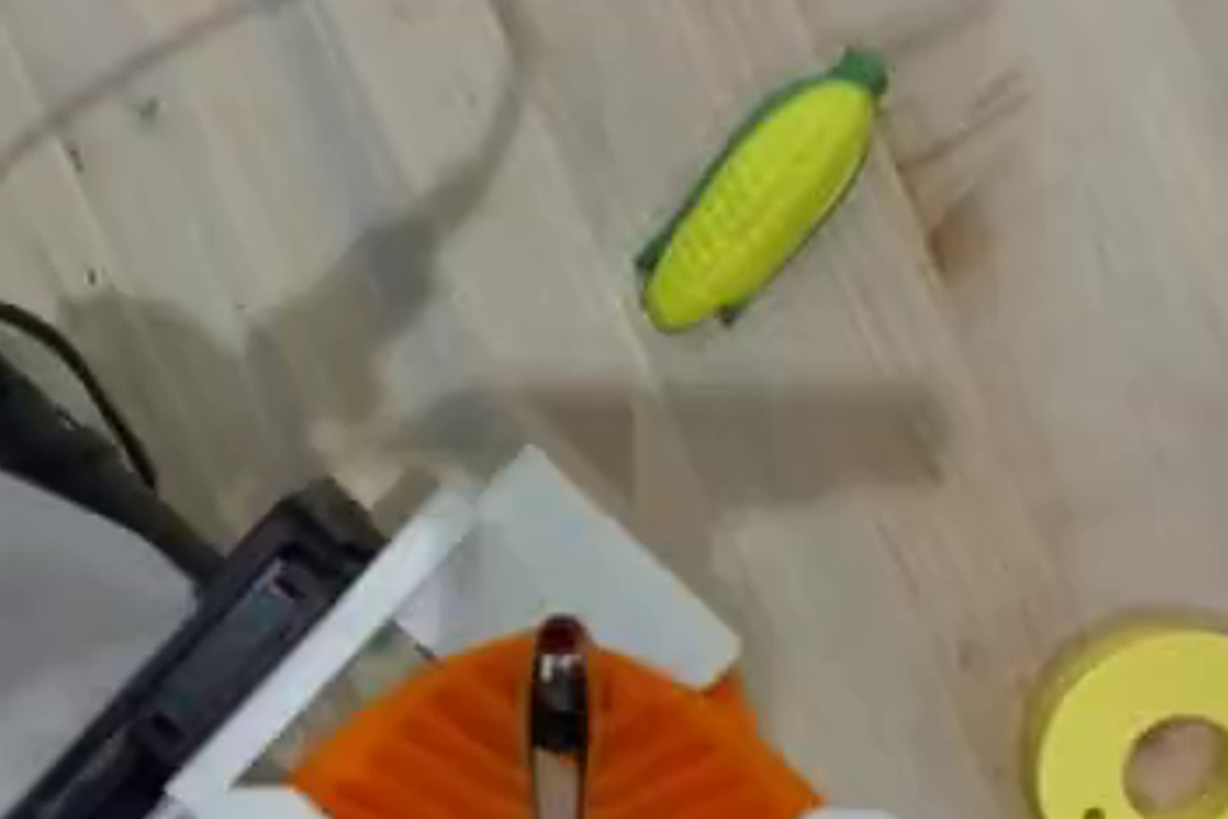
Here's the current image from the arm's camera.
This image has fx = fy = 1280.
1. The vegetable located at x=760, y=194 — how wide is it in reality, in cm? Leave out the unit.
3.5
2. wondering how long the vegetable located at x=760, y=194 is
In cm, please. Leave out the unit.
9.5
